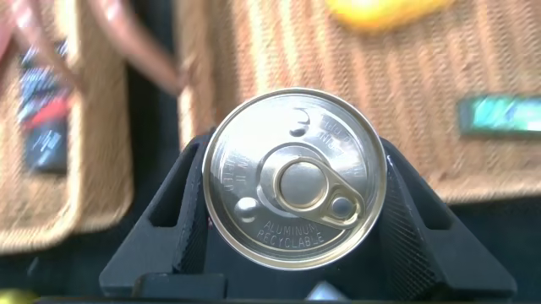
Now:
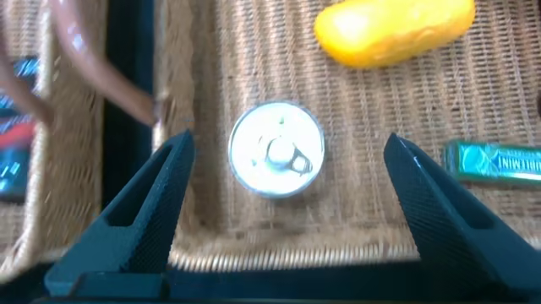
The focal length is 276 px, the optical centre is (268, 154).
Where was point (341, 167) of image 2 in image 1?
hidden
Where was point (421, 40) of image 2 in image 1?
[429, 1]
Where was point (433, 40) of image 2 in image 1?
[440, 1]
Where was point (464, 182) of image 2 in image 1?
[477, 136]
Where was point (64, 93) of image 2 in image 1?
[93, 69]
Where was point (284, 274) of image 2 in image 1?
hidden
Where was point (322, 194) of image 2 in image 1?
hidden
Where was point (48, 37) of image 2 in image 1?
[76, 16]
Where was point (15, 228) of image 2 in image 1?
[57, 199]
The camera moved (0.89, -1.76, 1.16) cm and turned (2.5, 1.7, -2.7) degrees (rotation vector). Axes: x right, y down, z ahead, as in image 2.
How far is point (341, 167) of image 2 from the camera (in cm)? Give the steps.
In image 1: hidden, so can't triangulate
Depth by eye ≈ 22.7 cm
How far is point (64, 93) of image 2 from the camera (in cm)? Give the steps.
In image 1: (93, 69)
Lens distortion: small
Without the rotation = (93, 69) rotated by (-2.5, -1.7, 2.7) degrees = (88, 72)
Disparity in x = 88 − 64 = 24 px
Pixels from centre = 88 − 268 = -180 px
Depth = (focal length × move right − pixels from centre × move ahead) ÷ disparity = (276 × 0.89 − (-180) × 1.16) ÷ 24 = (245.64 − (-208.8)) ÷ 24 = 454.44 ÷ 24 = 18.9 cm
